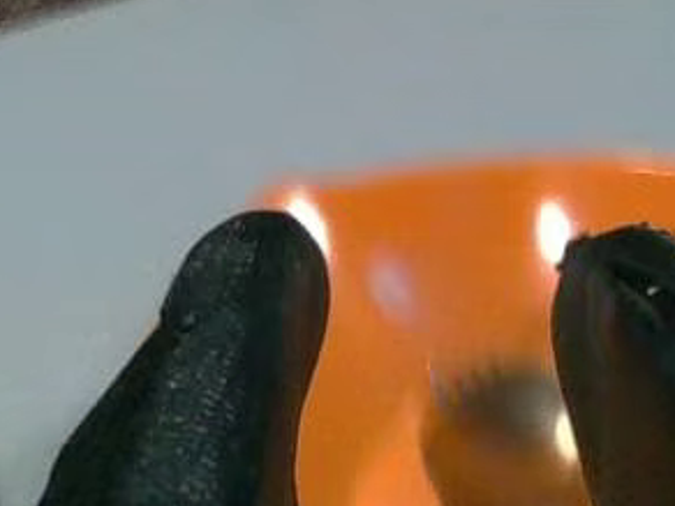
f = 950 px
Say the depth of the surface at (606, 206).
10.5in

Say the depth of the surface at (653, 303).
3.1in

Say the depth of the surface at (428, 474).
10.4in

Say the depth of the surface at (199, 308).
3.0in

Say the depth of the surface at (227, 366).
2.8in

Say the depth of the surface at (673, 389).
2.8in

